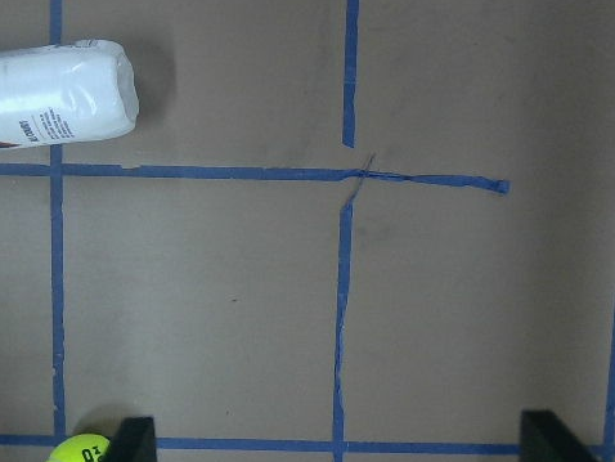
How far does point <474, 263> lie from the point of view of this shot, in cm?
About 51 centimetres.

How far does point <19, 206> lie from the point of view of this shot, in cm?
About 50 centimetres.

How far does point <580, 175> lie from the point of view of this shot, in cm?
About 51 centimetres.

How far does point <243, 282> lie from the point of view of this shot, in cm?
About 51 centimetres.

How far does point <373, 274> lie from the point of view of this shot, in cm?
About 51 centimetres.

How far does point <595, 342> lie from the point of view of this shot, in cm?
About 52 centimetres.

